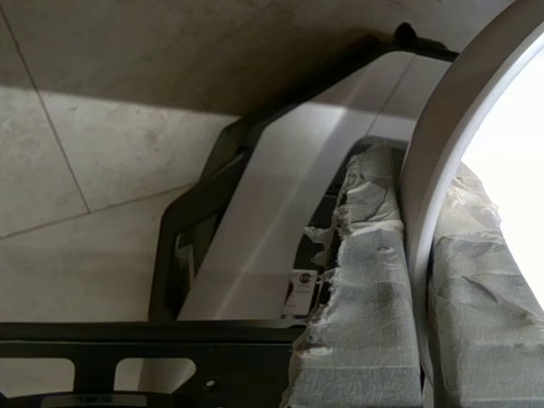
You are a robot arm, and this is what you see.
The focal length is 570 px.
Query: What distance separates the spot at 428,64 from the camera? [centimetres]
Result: Estimated at 55.1 cm.
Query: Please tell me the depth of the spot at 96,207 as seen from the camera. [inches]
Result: I'd estimate 32.0 in.
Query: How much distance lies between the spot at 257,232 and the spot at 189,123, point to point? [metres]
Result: Estimated: 0.251 m.
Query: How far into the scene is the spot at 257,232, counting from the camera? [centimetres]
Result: Approximately 59.8 cm.
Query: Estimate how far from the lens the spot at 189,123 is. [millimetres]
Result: The camera is 787 mm from the spot at 189,123.
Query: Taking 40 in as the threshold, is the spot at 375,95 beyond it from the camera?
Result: No
